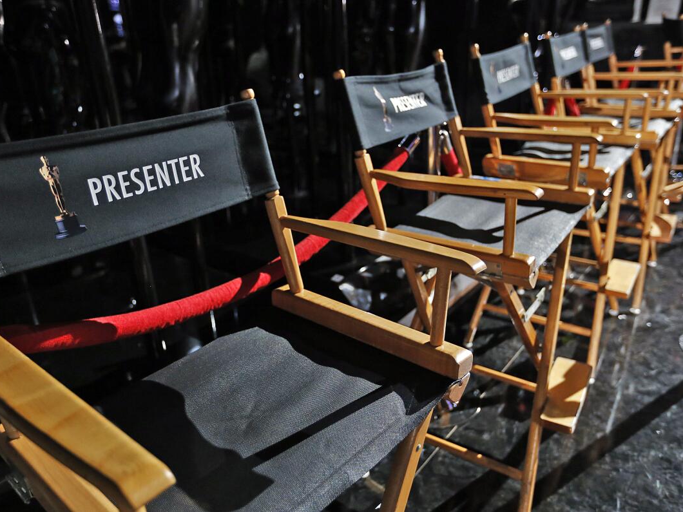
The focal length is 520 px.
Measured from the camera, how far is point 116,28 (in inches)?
86.4

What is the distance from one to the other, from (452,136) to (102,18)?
128 cm

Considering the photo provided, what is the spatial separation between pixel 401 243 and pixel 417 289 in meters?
0.38

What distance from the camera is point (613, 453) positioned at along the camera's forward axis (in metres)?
1.51

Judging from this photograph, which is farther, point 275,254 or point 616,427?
point 275,254

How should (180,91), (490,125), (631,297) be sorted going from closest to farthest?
1. (180,91)
2. (490,125)
3. (631,297)

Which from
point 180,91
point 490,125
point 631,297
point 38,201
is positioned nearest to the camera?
point 38,201

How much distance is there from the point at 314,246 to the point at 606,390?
1189 millimetres

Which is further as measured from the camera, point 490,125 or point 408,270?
point 490,125

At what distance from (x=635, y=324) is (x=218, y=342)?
72.2 inches

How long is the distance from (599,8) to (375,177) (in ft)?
10.7

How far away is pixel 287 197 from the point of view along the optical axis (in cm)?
280

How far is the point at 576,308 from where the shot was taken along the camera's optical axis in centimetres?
228

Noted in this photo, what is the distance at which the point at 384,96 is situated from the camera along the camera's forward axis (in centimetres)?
137

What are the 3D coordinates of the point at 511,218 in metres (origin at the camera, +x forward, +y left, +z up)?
(1.09, -0.35, 0.08)

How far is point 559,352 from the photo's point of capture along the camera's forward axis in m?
2.00

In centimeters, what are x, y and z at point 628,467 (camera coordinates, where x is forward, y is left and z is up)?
(146, -80, -59)

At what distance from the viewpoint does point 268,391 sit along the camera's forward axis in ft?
2.82

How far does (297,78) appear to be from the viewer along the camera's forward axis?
8.91 ft

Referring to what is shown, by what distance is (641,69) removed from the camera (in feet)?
12.4

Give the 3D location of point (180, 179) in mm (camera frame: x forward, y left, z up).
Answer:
(974, 301, 143)

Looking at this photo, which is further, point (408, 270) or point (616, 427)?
point (616, 427)

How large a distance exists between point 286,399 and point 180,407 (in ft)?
0.55
